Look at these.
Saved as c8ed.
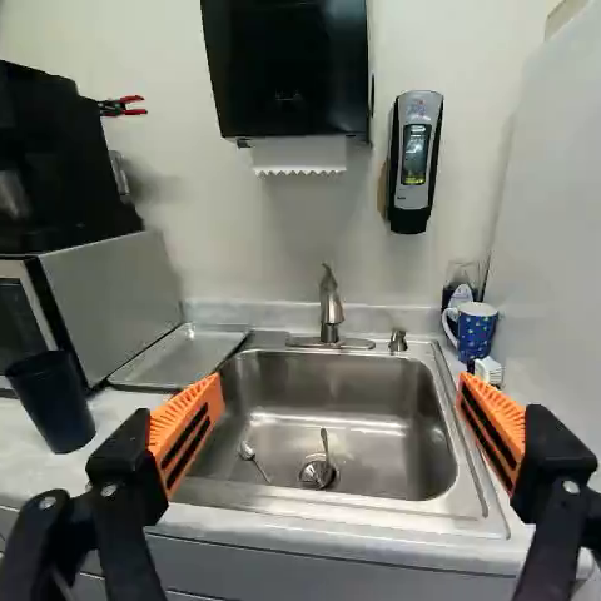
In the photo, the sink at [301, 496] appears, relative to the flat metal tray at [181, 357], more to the right.
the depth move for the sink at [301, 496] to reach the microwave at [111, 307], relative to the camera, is farther
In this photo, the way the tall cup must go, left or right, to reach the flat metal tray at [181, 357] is right.
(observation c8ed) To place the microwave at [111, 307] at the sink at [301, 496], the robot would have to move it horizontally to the right in the image.
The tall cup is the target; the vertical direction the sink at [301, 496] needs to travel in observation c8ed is up.
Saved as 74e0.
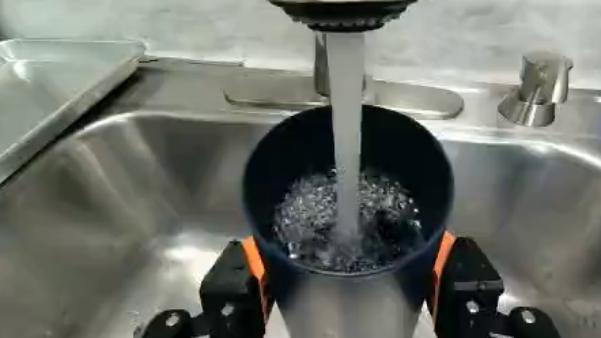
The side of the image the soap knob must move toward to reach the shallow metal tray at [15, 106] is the left.
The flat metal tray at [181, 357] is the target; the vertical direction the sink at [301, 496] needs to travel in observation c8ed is up.
